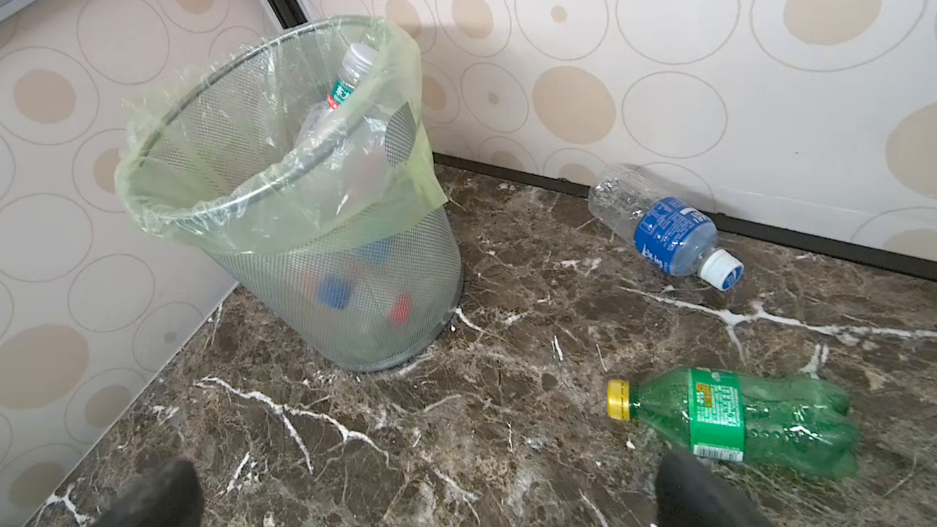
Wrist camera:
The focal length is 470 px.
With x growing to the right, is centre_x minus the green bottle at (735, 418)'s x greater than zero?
No

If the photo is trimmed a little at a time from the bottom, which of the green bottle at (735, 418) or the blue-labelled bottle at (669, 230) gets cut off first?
The green bottle

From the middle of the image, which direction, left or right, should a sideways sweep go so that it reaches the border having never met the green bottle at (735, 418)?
Left

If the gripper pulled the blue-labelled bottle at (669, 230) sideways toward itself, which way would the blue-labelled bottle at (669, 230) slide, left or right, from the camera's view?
Left

